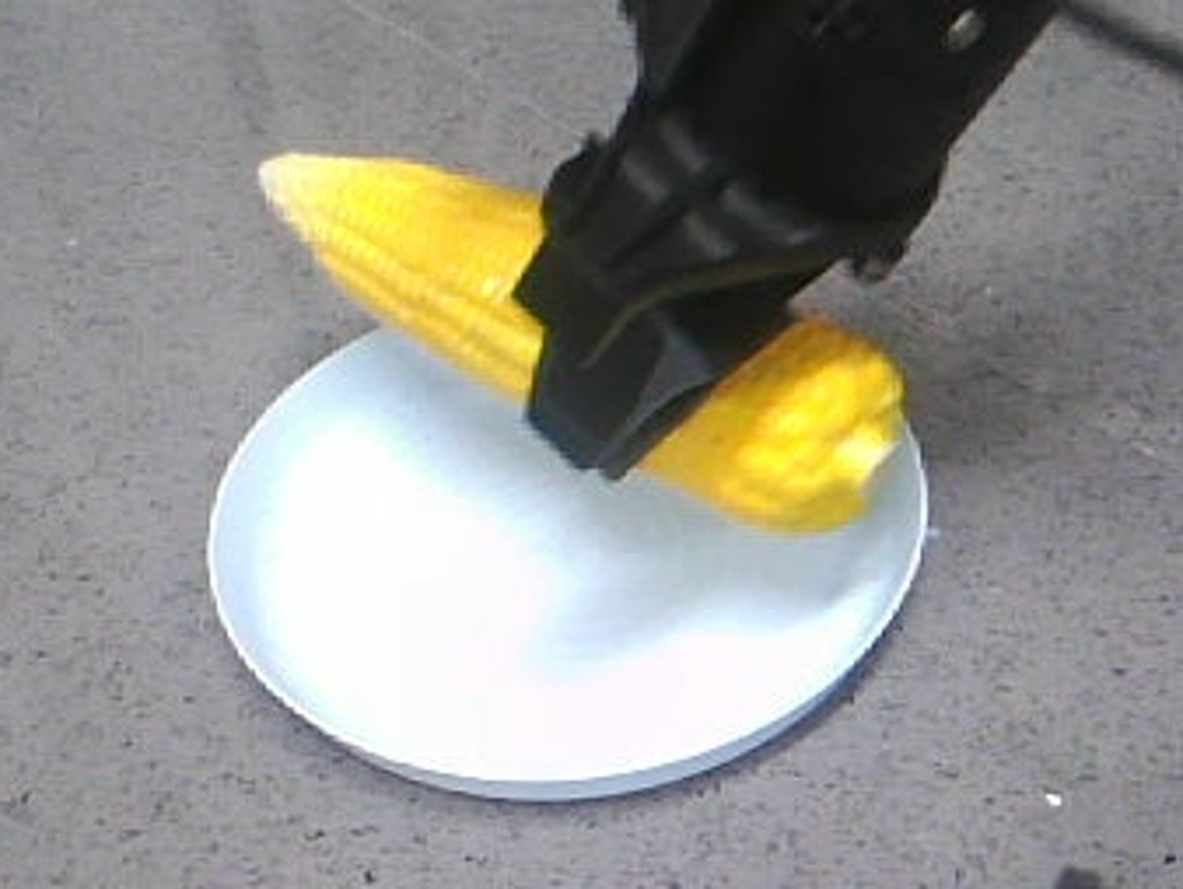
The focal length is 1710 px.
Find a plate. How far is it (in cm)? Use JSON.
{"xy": [495, 617], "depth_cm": 43.2}
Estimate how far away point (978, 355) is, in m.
0.49
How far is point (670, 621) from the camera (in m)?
0.42
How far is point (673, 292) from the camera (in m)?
0.33
